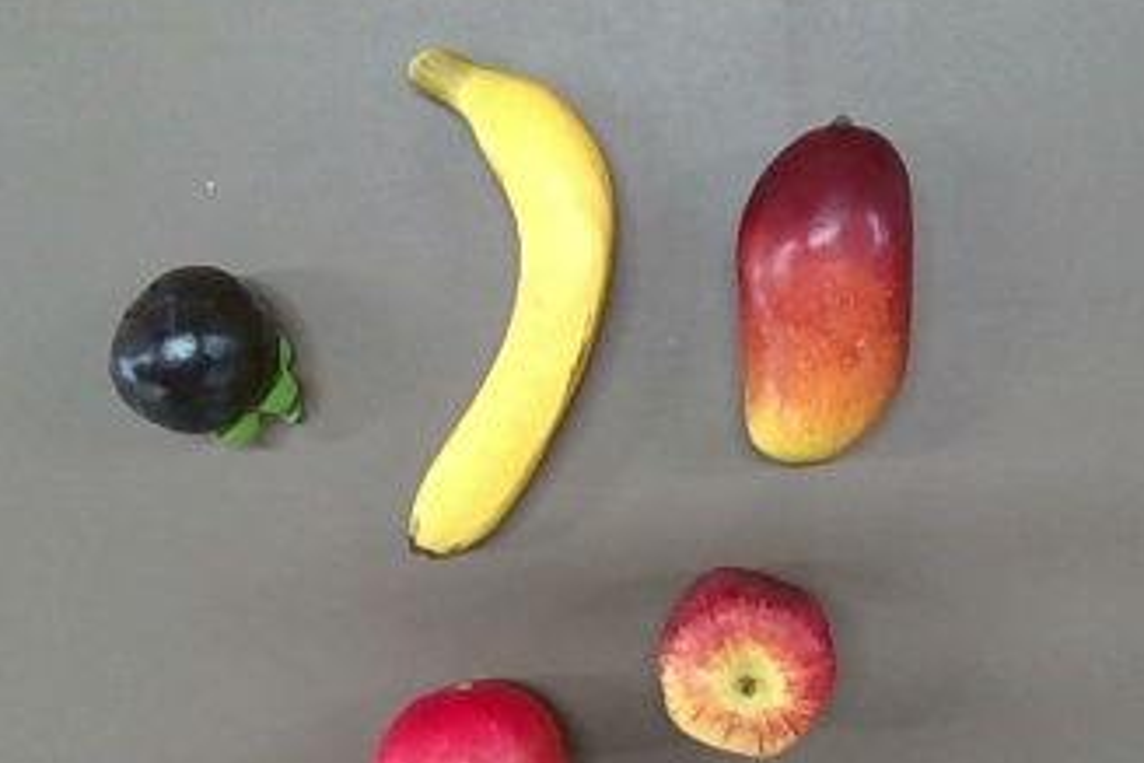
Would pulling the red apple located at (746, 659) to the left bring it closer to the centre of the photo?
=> Yes
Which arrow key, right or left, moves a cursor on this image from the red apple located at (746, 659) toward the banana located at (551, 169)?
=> Left
